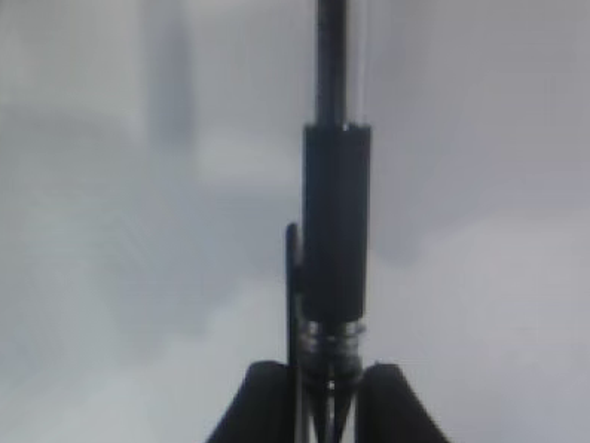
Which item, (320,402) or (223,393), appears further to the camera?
(223,393)

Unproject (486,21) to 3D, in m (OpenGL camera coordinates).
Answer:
(0.044, 0.046, -0.168)

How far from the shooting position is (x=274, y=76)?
16.8 cm

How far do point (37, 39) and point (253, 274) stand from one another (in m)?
0.072

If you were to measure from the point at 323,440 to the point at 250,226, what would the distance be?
0.069 meters

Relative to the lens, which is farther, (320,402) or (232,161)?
(232,161)

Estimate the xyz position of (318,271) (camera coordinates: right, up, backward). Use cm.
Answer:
(0.4, -0.7, -10.8)

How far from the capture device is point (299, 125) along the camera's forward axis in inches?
6.68

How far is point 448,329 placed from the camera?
0.579 ft

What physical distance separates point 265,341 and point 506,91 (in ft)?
0.268

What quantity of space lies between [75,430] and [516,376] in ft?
0.352

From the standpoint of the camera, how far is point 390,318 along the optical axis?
0.577 feet

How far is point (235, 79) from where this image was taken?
168 mm

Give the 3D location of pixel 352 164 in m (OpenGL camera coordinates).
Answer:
(0.009, 0.008, -0.107)

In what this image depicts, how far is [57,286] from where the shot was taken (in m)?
0.172

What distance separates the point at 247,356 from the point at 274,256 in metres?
0.025

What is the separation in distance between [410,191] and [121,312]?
2.92 inches

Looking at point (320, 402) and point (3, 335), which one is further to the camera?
point (3, 335)

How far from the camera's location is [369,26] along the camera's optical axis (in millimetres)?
166

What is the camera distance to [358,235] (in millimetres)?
109

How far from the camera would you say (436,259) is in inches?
6.87
